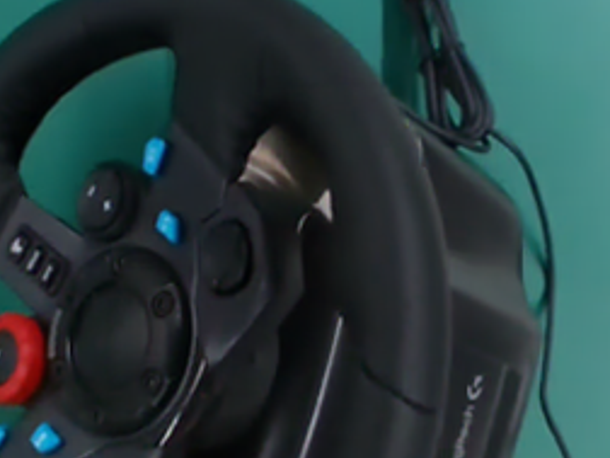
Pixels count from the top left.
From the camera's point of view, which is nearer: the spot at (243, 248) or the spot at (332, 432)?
spot at (332, 432)
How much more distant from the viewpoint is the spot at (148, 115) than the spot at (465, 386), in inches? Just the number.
3.0
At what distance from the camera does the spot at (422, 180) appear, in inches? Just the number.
13.2
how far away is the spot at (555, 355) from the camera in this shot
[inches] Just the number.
23.9
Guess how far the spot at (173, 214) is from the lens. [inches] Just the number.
15.6
